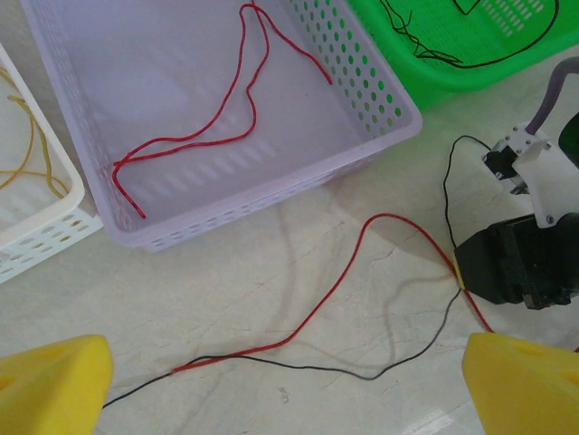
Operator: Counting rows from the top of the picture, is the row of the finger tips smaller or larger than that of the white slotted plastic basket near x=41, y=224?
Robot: Larger
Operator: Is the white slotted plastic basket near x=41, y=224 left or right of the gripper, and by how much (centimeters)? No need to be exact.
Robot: Left by 15 centimeters
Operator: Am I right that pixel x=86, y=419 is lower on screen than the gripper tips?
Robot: Yes
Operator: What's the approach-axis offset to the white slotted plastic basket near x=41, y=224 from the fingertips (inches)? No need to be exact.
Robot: About 5 inches
